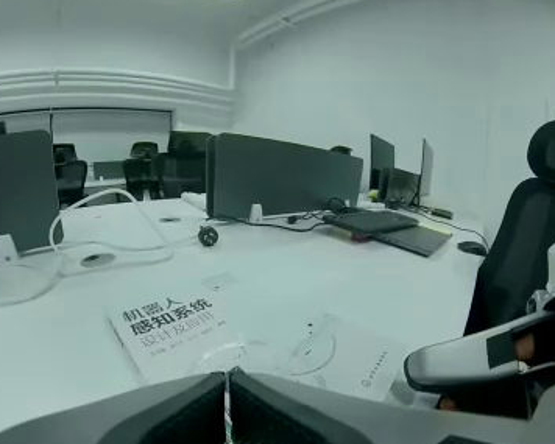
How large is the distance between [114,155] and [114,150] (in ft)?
0.230

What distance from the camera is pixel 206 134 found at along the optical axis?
151.2 cm

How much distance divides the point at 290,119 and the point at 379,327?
3129 millimetres

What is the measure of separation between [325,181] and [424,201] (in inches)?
62.61

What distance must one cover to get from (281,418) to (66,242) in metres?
0.581

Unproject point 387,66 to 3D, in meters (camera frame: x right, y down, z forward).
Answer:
(1.144, -1.560, 2.181)

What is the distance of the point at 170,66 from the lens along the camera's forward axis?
2754 mm

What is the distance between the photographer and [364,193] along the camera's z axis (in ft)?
5.994

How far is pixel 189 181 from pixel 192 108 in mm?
2618

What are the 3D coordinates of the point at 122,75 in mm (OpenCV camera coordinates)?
(-1767, -1884, 2288)

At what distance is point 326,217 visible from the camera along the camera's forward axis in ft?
2.222

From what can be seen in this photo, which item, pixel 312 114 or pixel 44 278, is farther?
pixel 312 114

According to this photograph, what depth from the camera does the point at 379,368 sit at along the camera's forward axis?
17.3cm

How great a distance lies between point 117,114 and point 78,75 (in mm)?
919

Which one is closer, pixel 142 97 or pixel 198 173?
pixel 198 173

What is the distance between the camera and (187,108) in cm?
341.2

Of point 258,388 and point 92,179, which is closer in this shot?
point 258,388

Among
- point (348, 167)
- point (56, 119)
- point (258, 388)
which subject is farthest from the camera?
point (56, 119)

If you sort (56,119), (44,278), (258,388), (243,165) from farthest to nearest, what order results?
(56,119) > (243,165) > (44,278) > (258,388)

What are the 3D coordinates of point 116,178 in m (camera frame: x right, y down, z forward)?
(-2.157, -0.668, 2.737)

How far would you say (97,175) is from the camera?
2.556 meters

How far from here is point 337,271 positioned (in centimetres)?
42.8

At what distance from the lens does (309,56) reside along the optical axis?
273.8 centimetres
